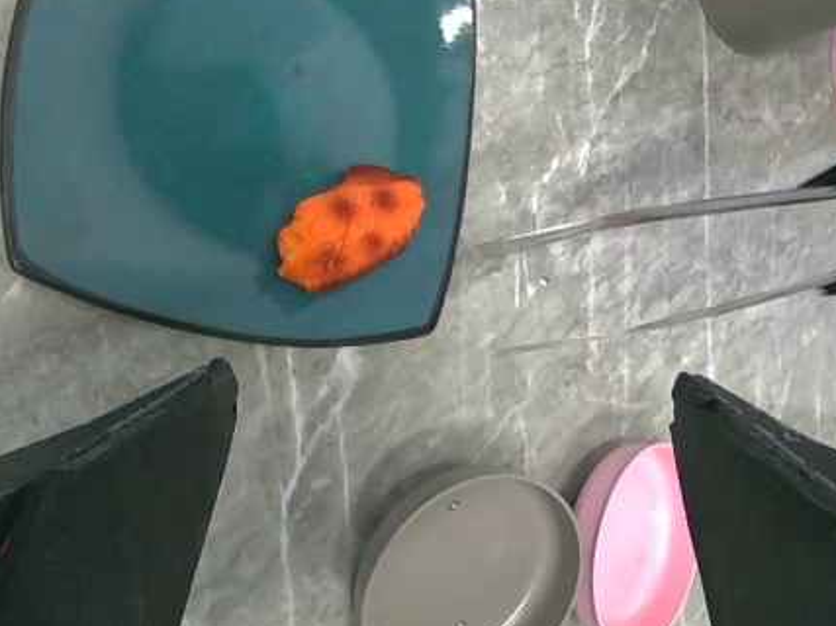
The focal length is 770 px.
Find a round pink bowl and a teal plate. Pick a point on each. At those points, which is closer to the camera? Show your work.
Round pink bowl: pixel (637, 576), depth ≈ 44.0 cm
Teal plate: pixel (224, 45), depth ≈ 30.2 cm
Comparison: 30.2 < 44.0
Closer to the camera: teal plate
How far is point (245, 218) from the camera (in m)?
0.304
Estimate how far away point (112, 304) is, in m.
0.271
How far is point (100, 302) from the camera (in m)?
0.268
